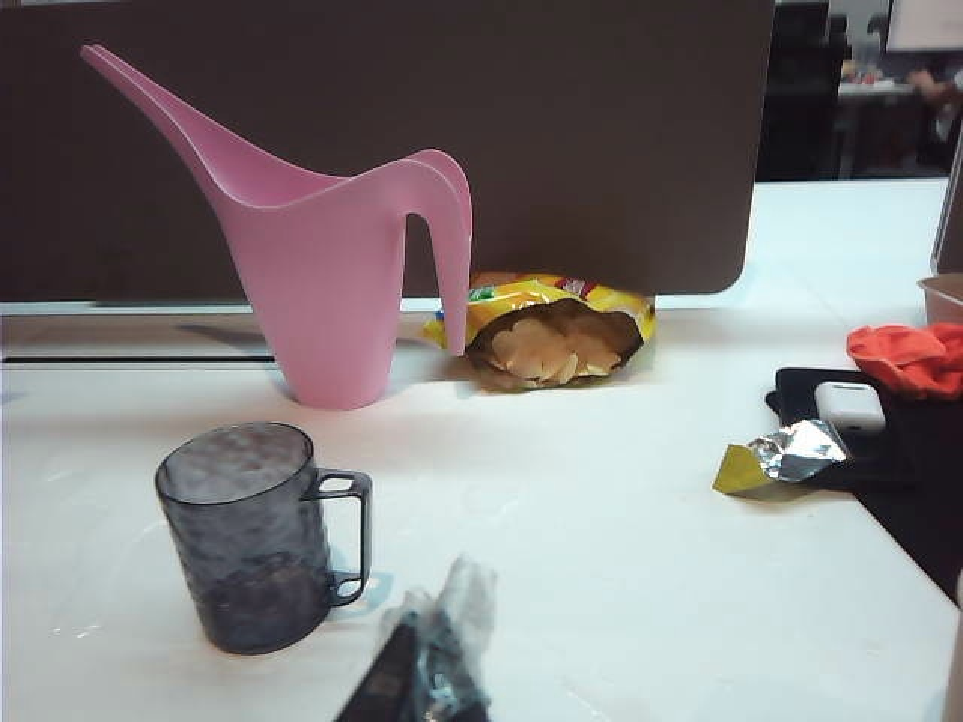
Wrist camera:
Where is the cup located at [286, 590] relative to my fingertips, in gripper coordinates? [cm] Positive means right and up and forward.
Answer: -9.9, -20.3, 17.3
